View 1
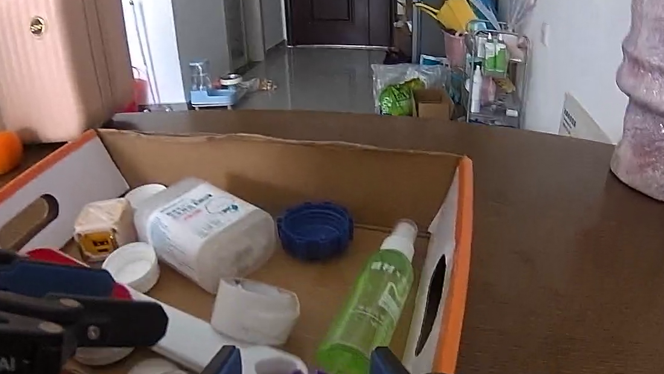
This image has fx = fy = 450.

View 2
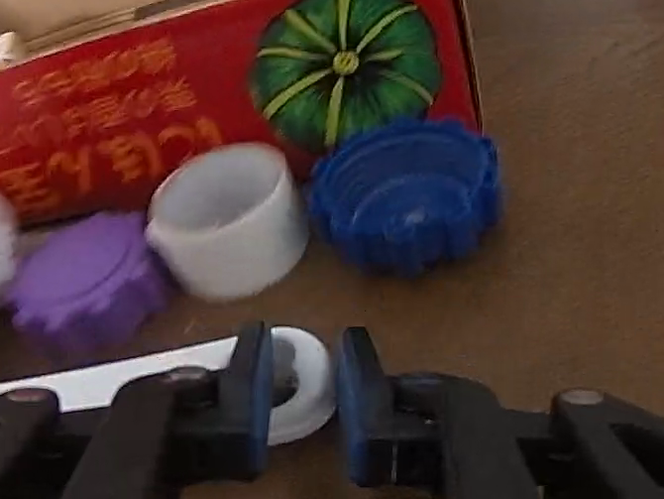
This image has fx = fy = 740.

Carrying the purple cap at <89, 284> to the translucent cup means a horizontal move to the right in the frame.
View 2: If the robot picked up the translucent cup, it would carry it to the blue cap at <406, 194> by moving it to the right in the frame.
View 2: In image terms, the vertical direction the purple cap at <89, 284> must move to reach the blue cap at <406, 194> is up.
